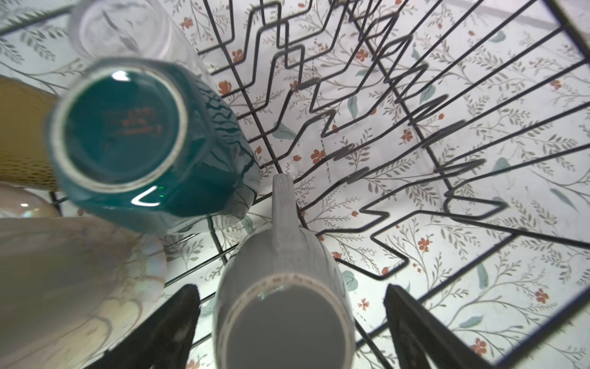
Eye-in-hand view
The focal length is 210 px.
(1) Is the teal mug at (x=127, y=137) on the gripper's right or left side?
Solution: Left.
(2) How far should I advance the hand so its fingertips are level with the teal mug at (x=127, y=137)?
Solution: 1.5 cm forward.
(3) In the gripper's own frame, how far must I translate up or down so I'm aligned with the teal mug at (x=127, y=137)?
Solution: 6.6 cm up.
